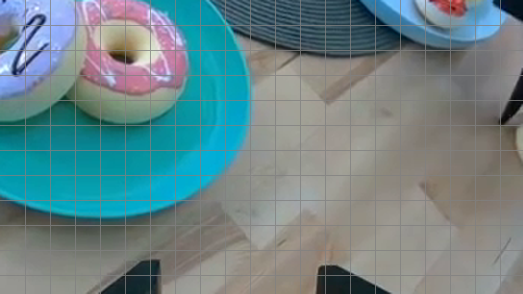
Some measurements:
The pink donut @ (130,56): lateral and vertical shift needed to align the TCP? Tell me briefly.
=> Adjust 5.5 cm to the left and 3.6 cm up.
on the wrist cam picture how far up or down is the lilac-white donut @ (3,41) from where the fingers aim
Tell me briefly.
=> Shift 4.7 cm up to line up.
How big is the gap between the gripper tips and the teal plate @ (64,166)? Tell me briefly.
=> Something like 18.5 cm.
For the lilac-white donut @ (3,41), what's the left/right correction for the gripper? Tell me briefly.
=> Something like 11.4 cm to the left.
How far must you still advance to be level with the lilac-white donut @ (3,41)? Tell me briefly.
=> Looks like 17.0 cm.
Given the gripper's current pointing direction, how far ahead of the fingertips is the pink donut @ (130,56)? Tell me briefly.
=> Roughly 21.4 cm.
